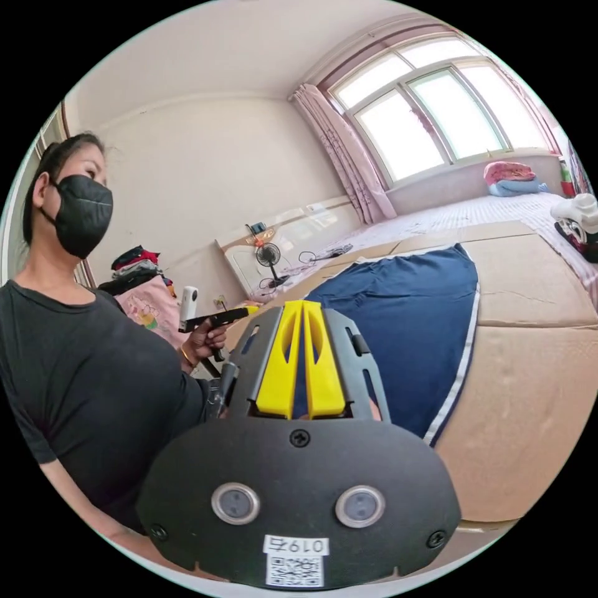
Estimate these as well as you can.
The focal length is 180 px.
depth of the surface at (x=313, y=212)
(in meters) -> Approximately 2.57 m.
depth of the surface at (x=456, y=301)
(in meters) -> Approximately 0.33 m.
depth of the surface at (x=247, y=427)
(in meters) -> Approximately 0.05 m.
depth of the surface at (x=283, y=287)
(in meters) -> Approximately 1.48 m.
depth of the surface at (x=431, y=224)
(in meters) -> Approximately 1.30 m.
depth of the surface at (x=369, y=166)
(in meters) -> Approximately 2.43 m.
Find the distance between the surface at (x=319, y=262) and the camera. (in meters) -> Approximately 1.82 m.
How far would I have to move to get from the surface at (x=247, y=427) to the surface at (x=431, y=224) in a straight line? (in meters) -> Approximately 1.94 m.
